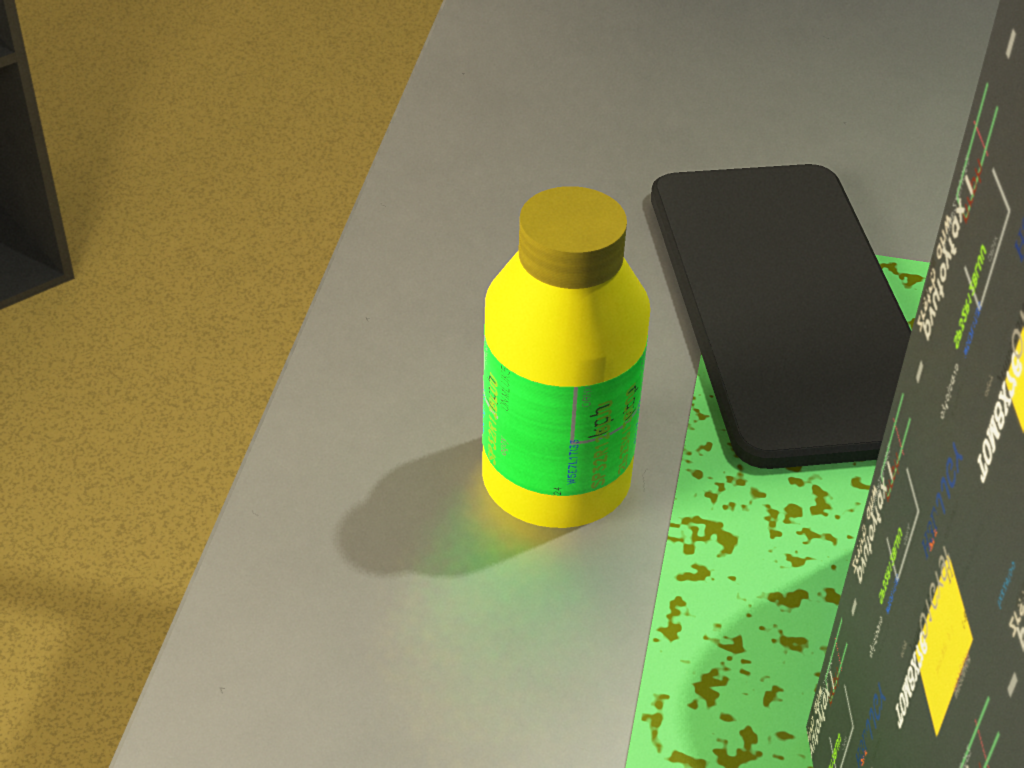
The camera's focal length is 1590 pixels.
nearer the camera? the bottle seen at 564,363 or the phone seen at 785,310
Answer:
the bottle
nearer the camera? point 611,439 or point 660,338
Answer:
point 611,439
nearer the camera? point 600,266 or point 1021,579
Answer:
point 1021,579
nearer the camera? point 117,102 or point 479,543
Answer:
point 479,543
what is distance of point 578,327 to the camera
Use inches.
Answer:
approximately 17.6 in
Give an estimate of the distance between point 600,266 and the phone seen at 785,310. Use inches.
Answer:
approximately 5.6 in
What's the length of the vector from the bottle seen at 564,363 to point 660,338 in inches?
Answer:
approximately 4.7 in
